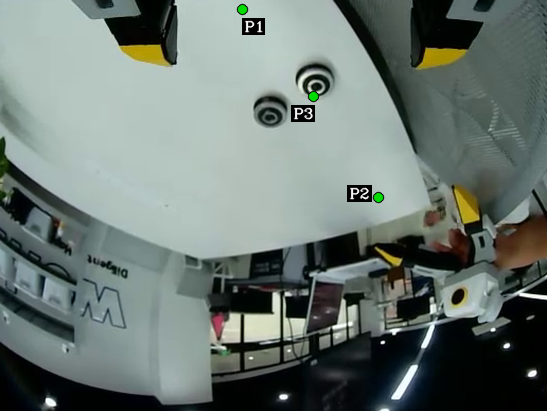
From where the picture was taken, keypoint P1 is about 6.0 inches away.
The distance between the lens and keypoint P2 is 18.7 inches.
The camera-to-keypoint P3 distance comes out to 9.0 inches.
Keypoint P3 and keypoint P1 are 5.0 inches apart.
